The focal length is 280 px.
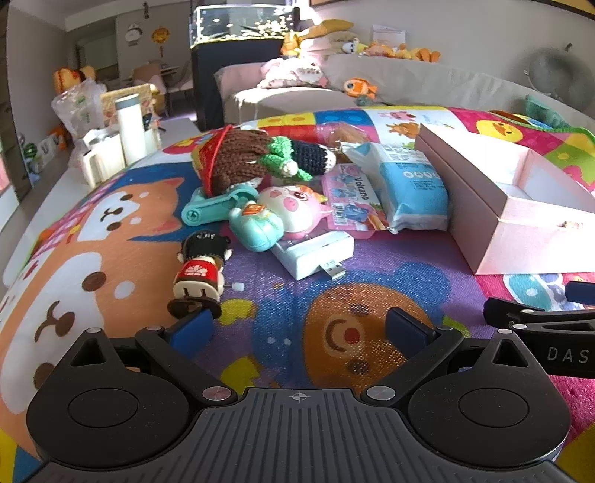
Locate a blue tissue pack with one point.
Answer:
[409, 185]

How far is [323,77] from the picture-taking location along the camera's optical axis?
5.495 feet

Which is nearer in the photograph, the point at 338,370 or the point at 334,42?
the point at 338,370

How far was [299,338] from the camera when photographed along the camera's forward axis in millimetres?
145

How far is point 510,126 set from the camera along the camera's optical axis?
427 millimetres

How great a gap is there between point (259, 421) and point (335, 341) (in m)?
0.098

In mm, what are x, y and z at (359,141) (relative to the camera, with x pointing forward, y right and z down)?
(318, 73, -125)

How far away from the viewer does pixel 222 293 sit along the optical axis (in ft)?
0.558

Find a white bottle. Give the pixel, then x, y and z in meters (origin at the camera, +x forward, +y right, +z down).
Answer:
(130, 128), at (0.544, -0.409, -0.283)

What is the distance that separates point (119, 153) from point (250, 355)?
666 millimetres

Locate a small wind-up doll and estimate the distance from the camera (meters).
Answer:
(200, 268), 0.153 meters

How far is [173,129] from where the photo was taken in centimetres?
104.9

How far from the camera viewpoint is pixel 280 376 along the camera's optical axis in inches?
4.98

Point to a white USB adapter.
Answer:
[316,253]

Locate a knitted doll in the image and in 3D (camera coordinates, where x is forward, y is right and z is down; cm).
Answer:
(257,159), at (23.5, -3.7, -7.5)

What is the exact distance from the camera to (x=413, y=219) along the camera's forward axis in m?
0.201

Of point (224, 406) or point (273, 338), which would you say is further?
point (273, 338)

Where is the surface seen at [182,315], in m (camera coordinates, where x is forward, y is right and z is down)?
(0.141, -0.065, 0.039)

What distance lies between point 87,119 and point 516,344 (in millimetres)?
1065

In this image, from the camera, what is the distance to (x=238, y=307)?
161 mm

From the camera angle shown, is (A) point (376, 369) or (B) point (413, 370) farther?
(A) point (376, 369)

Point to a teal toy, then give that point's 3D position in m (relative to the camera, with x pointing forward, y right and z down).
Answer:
[255,226], at (0.171, -0.027, -0.011)

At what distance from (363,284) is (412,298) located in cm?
3.4
